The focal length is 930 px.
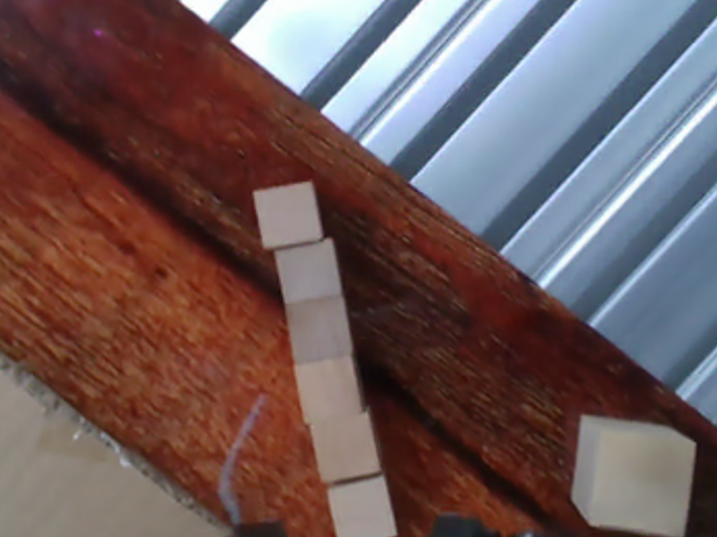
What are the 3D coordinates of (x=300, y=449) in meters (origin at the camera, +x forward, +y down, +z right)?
(0.325, 0.063, -0.020)

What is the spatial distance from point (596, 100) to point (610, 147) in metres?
0.017

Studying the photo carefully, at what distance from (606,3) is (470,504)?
18.1 centimetres

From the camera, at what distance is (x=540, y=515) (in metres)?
0.322

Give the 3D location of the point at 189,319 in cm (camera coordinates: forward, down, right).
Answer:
(32.6, 1.8, -5.9)

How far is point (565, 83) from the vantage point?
32.4 cm

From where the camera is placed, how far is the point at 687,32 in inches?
12.73

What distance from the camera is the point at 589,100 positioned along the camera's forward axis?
1.063ft

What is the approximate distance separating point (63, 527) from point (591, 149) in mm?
223

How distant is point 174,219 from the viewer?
12.82 inches

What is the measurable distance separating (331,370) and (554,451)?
8.5 cm

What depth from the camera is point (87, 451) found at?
1.051 feet

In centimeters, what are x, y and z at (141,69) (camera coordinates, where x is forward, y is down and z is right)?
(32.6, -6.9, -7.5)

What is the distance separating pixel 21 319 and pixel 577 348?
0.634 feet

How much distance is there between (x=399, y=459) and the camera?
1.063ft

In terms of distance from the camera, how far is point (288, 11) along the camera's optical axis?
12.84 inches

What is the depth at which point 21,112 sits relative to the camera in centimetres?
32.7

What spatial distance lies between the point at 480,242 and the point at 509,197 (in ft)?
0.062
